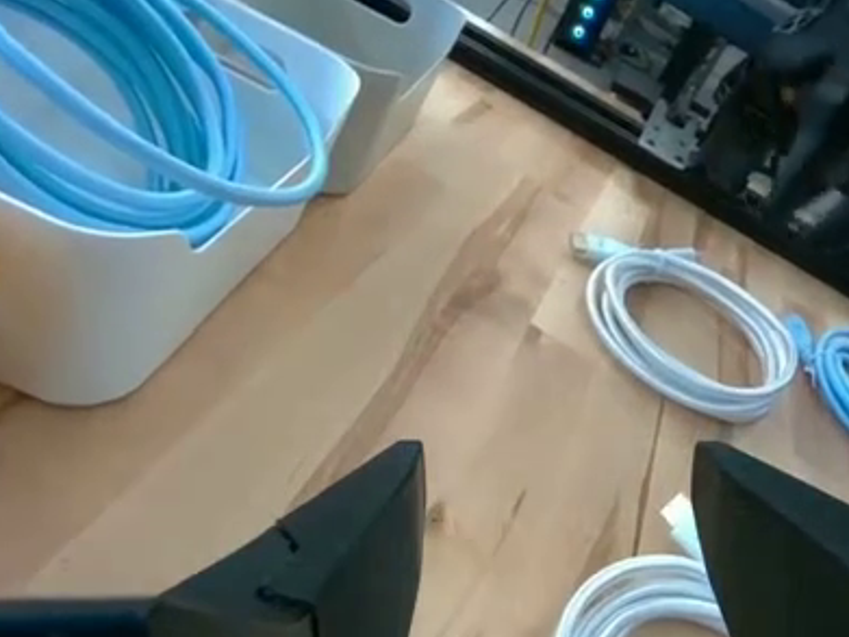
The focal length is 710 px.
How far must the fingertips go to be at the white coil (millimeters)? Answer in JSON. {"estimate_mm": 361}
